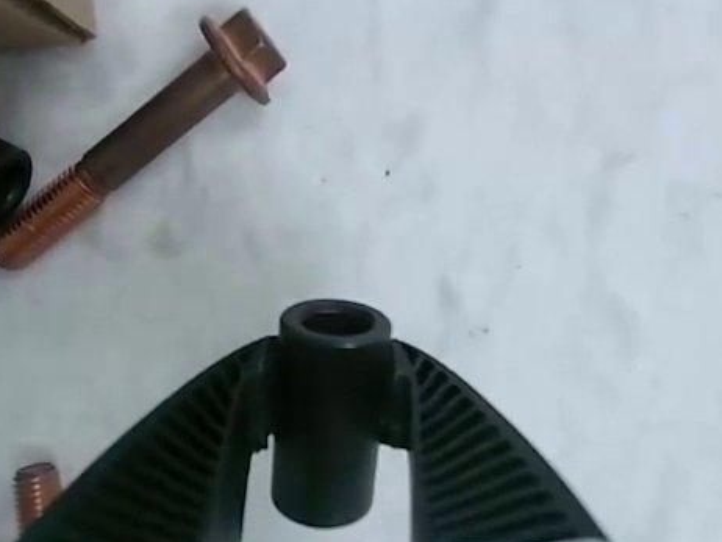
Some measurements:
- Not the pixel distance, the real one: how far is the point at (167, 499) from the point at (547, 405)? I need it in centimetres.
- 9.3cm.
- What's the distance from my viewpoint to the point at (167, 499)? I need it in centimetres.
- 9.0cm.
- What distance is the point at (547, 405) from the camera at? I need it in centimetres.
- 15.6cm.
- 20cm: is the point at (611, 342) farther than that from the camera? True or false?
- False.
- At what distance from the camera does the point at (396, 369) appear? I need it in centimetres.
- 12.1cm.
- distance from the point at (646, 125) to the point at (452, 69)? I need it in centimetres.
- 4.2cm.
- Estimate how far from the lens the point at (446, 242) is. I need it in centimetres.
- 15.3cm.
